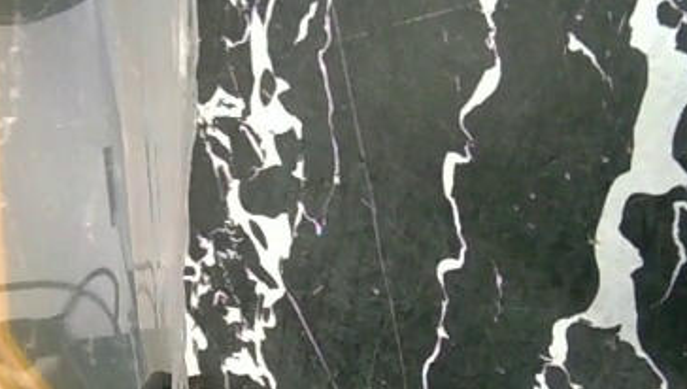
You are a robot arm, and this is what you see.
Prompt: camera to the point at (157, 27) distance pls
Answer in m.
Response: Roughly 0.249 m.

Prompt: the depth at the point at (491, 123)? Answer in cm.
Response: Roughly 16.9 cm.

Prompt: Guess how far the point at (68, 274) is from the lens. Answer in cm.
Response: Roughly 34.5 cm.

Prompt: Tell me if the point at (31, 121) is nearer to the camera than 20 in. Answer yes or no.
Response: Yes.

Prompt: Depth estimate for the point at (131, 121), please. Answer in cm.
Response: Roughly 27.8 cm.

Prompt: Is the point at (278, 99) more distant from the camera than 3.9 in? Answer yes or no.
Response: Yes.

